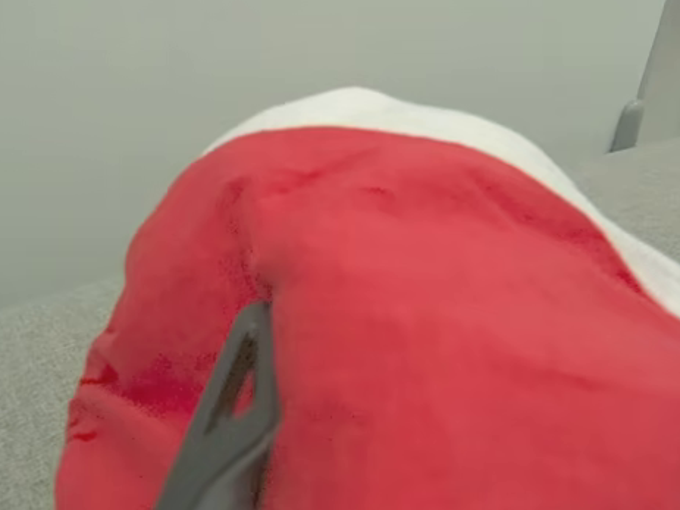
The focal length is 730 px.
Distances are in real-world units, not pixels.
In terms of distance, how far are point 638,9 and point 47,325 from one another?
0.818m

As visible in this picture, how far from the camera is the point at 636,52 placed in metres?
0.918

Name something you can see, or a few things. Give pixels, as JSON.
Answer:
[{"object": "clothing", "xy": [497, 357]}]

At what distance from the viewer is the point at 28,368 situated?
25.6cm

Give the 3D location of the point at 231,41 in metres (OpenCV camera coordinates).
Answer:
(-0.088, -0.173, 0.584)

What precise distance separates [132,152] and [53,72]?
0.092 m

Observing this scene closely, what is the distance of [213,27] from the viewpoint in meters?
0.569

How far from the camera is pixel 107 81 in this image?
537mm

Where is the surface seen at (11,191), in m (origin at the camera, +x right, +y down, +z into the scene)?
(-0.250, -0.048, 0.528)

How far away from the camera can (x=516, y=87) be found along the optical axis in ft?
2.678

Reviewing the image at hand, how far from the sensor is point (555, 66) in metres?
0.842

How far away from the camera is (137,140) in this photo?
0.573 meters

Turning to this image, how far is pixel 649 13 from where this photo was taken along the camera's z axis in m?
0.894
